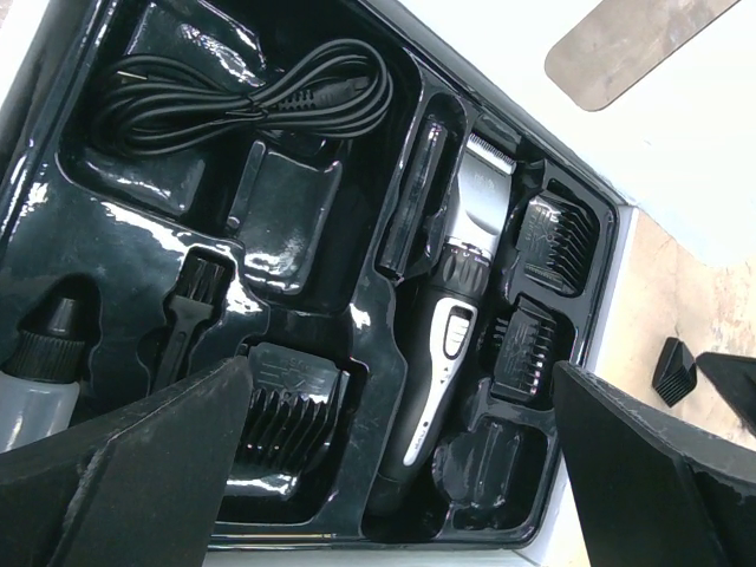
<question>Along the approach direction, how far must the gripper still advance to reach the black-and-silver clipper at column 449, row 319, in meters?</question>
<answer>0.057m from the fingertips.</answer>
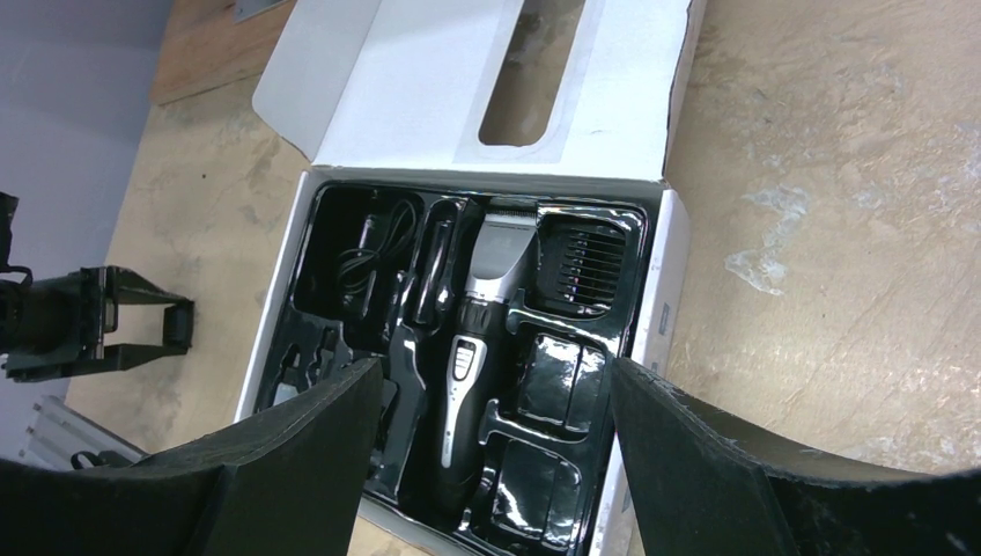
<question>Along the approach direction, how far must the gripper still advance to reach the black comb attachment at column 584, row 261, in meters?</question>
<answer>0.106m from the fingertips.</answer>
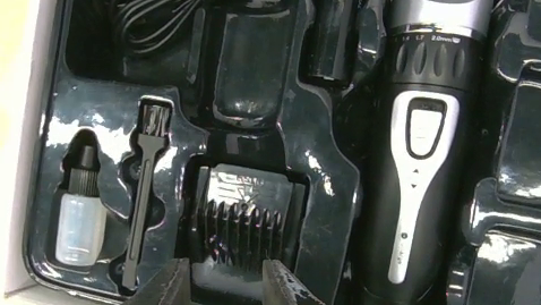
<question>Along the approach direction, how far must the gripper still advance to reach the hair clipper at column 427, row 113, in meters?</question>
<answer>0.063m from the fingertips.</answer>
